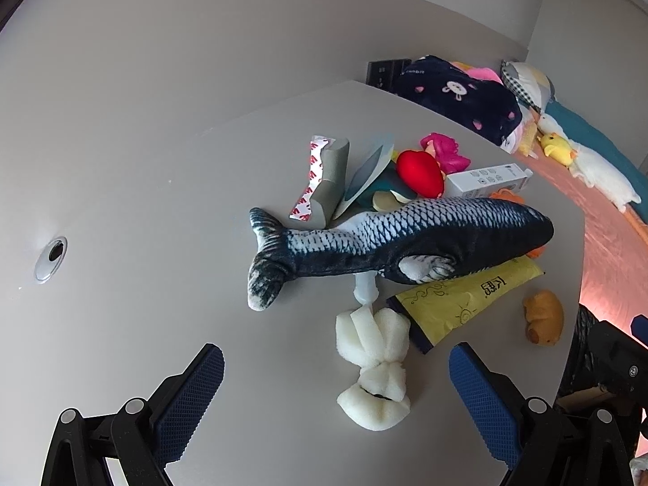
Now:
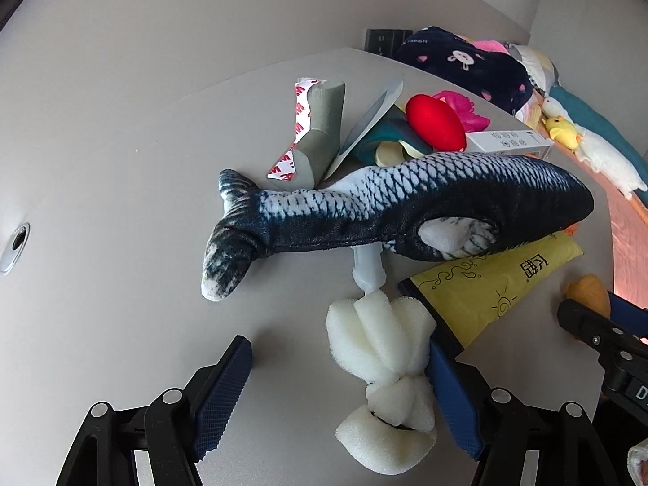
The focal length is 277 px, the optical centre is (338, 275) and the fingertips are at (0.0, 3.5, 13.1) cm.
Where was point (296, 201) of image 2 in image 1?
[314, 240]
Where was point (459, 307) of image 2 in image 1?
[430, 317]
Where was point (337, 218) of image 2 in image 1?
[343, 253]
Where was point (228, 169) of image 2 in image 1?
[256, 207]
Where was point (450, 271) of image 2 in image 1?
[425, 290]
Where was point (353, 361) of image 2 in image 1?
[350, 353]
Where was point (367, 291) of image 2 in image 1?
[363, 304]
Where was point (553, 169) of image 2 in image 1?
[513, 208]
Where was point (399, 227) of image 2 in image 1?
[386, 261]
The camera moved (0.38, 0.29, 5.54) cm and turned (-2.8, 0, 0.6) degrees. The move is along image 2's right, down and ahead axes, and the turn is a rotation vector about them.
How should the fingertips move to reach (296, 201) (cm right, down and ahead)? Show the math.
Match in image 1: (314, 240)
Lens distortion: too large to triangulate
Depth by eye ≈ 12.8 cm
Right of the camera ≈ -2.0 cm
Down from the camera ≈ -3.6 cm
Offset = (right, down, depth) − fingertips = (-2.0, -3.6, 12.8) − (0.0, 3.5, 13.1) = (-2.0, -7.1, -0.3) cm
Between the fingers? no
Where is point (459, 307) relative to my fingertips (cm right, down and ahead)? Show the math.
Match in image 1: (430, 317)
Lens distortion: too large to triangulate
Depth by eye ≈ 12.4 cm
Right of the camera ≈ 5.9 cm
Down from the camera ≈ 1.6 cm
Offset = (right, down, depth) − fingertips = (5.9, 1.6, 12.4) − (0.0, 3.5, 13.1) = (5.9, -1.9, -0.7) cm
Between the fingers? no
